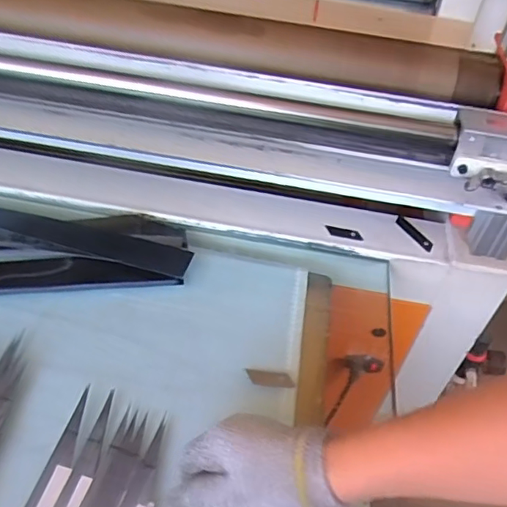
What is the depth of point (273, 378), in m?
0.532
